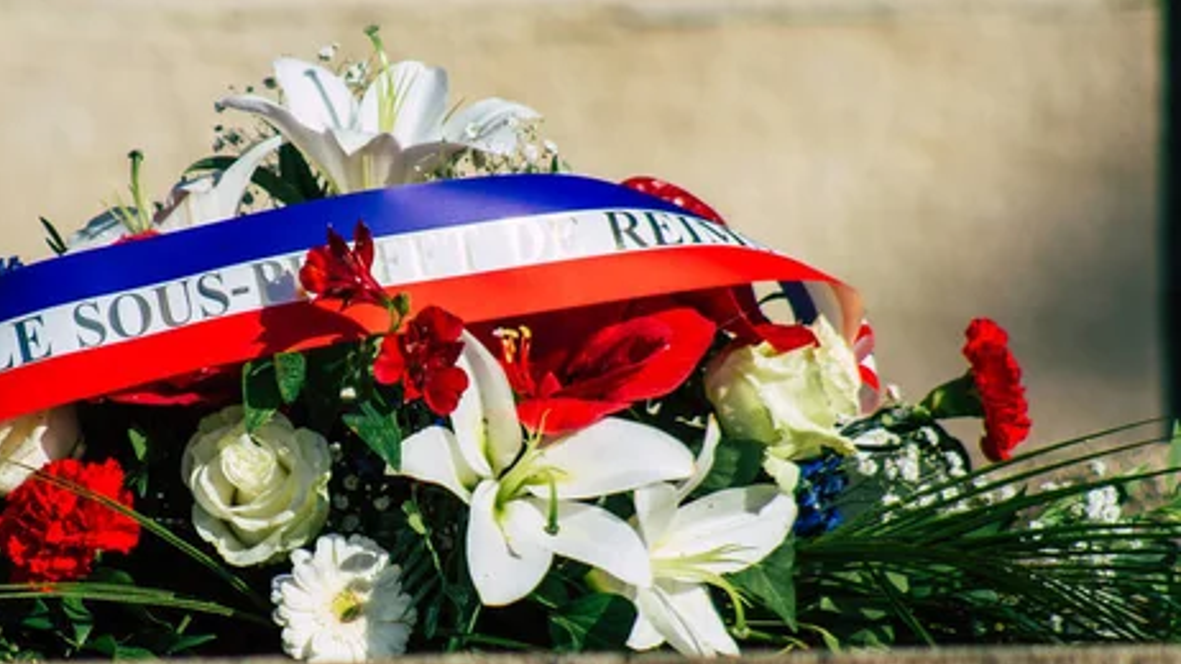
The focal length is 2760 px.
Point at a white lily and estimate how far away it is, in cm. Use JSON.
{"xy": [379, 123], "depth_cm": 152.7}
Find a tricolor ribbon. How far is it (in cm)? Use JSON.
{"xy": [269, 307], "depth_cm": 136.6}
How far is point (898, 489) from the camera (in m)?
1.532
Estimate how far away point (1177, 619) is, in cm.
144.0
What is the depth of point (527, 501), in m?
1.329
